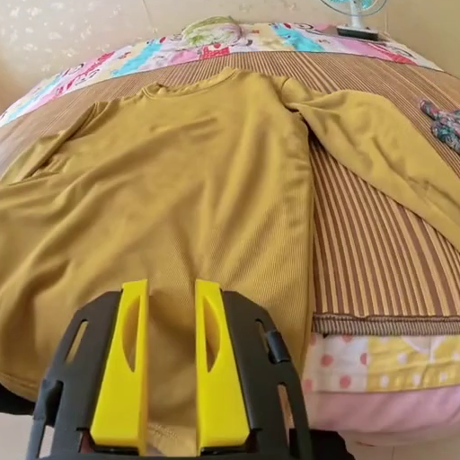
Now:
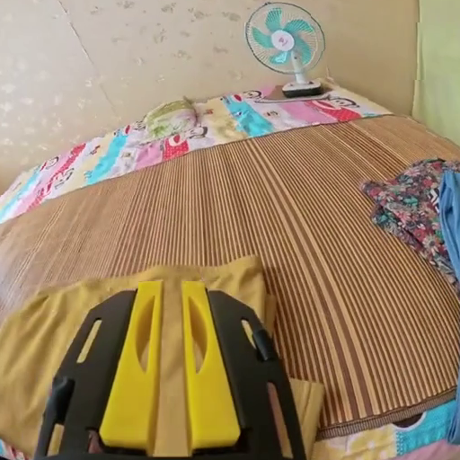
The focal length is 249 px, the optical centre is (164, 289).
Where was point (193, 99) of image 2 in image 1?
[239, 20]
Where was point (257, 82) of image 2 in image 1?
[310, 15]
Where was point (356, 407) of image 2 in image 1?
[430, 301]
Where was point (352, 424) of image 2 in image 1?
[428, 321]
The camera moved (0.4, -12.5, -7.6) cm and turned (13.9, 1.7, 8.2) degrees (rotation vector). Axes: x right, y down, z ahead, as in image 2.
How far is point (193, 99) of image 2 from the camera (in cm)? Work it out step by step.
Match in image 1: (239, 20)
Lens distortion: too large to triangulate
Estimated depth ≈ 133.9 cm
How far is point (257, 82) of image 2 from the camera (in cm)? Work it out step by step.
Match in image 1: (310, 15)
Lens distortion: too large to triangulate
Estimated depth ≈ 118.8 cm
